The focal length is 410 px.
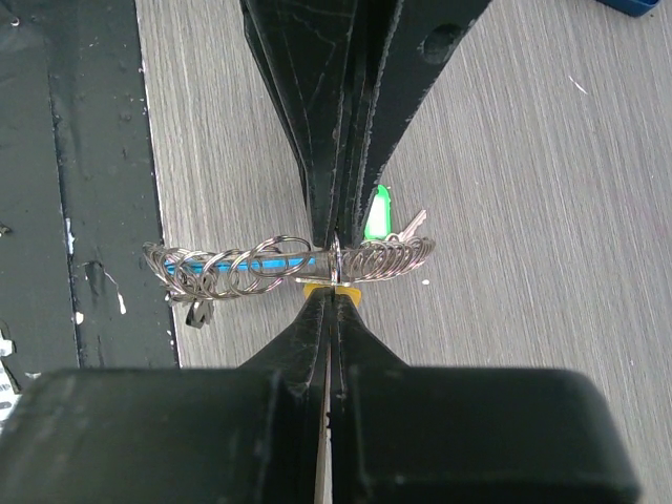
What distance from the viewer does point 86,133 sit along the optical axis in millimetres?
285

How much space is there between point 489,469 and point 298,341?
0.223 feet

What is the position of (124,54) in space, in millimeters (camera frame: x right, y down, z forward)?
(-155, -143, 295)

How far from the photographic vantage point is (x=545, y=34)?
1.221 feet

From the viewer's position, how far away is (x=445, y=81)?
34.6 cm

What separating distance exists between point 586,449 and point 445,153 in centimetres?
33.0

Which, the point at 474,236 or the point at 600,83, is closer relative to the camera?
the point at 474,236

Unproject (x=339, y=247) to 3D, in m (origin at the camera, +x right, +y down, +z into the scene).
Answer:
(0.001, -0.001, 0.141)

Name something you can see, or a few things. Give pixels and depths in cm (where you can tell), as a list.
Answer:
- green-tagged key [379, 215]: 31.5 cm
- dark-headed key [196, 312]
- yellow tag [352, 296]

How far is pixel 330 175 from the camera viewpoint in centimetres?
11.1

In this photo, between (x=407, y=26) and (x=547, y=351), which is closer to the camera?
(x=407, y=26)

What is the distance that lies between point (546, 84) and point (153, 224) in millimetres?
352

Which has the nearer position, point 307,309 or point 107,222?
point 307,309

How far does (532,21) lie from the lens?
37.1cm

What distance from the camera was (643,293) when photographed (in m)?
0.36

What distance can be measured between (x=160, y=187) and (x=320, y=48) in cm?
24.5

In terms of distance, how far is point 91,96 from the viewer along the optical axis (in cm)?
28.8

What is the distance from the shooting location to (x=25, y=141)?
27.5 centimetres
